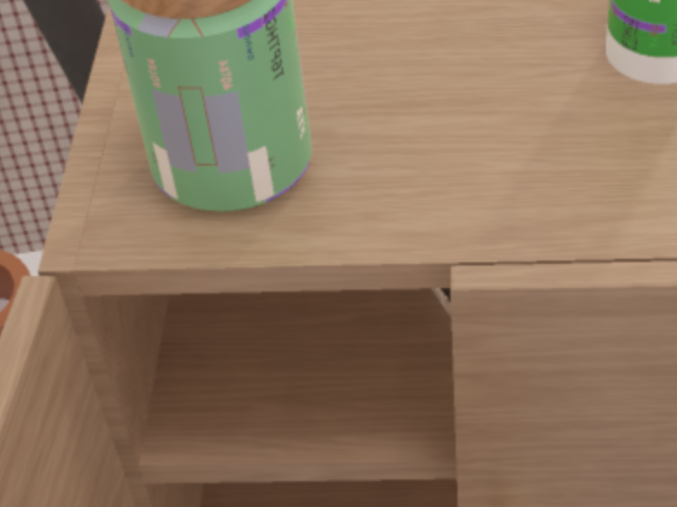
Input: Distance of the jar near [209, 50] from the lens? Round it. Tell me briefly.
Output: Around 53 cm.
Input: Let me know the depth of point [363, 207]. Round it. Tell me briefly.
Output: 60 cm.
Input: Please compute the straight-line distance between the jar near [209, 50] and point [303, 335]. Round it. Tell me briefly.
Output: Estimated: 24 cm.
